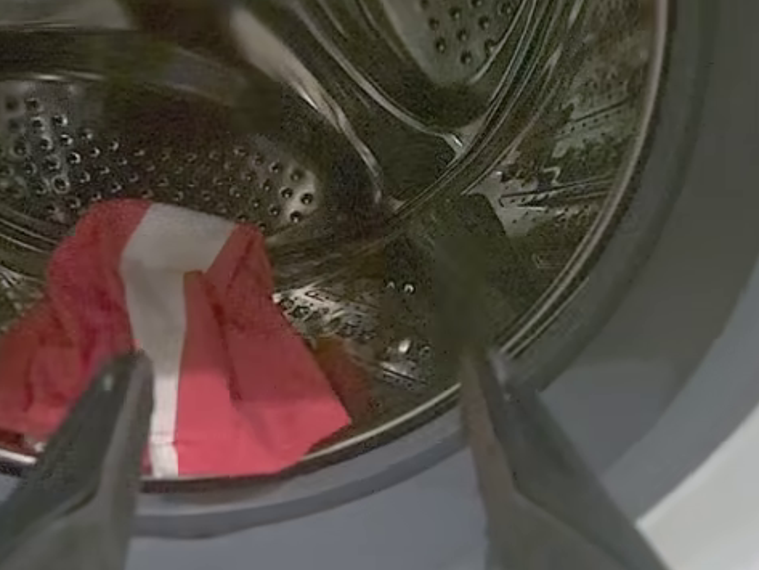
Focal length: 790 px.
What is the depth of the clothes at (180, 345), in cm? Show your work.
True size ≈ 13.6 cm
Opposite edges: (30, 308), (334, 383)
Size in the image = √((334 − 30)² + (383 − 308)²) = 313 px
Depth = focal length × true size ÷ size in the image = 790 × 13.6 ÷ 313 = 34.3 cm
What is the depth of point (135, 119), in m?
0.534
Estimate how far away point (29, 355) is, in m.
0.333
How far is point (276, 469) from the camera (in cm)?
31.3
